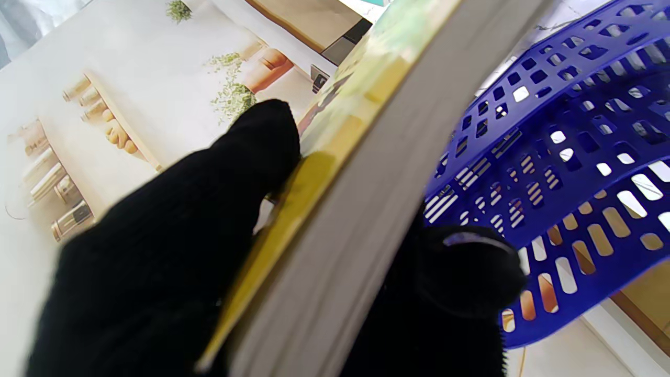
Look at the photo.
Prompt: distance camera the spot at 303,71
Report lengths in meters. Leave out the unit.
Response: 0.72

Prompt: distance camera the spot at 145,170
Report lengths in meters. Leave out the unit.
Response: 0.71

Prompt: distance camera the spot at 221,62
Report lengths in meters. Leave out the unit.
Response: 0.78

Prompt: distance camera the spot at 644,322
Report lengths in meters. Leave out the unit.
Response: 0.51

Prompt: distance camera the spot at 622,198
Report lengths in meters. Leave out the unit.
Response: 0.28

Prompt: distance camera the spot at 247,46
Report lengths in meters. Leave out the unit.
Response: 0.78

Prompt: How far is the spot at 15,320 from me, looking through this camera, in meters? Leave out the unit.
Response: 0.65

